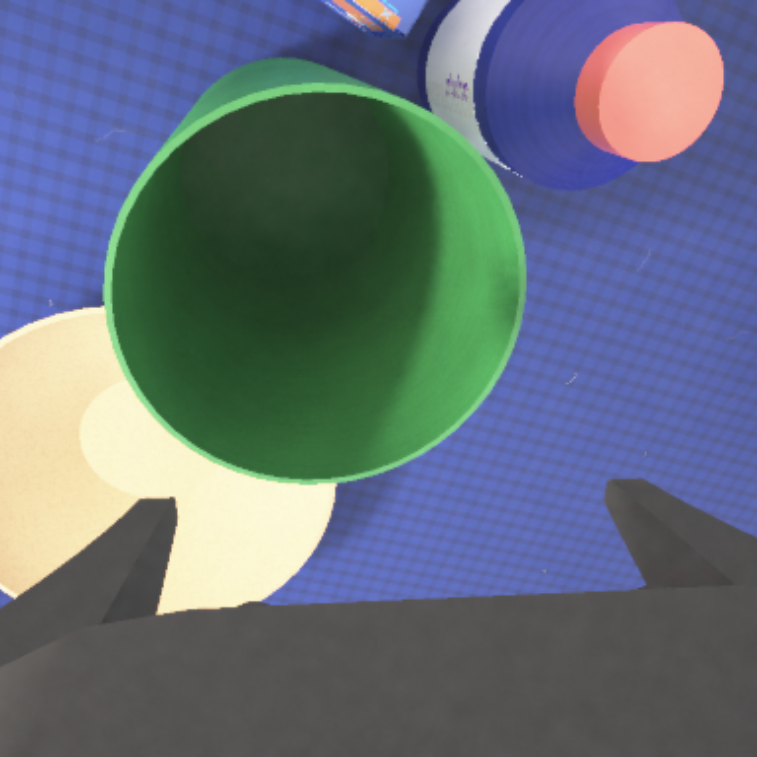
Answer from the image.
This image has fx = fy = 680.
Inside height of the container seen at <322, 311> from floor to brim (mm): 151 mm
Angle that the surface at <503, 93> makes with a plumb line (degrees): 34 deg
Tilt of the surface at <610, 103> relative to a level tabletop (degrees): 2 deg
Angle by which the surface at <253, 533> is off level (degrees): 39 deg
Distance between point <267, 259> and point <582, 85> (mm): 155 mm
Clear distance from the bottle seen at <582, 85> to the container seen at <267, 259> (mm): 18 mm
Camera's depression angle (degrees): 61 deg
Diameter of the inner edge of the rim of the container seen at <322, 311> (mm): 84 mm
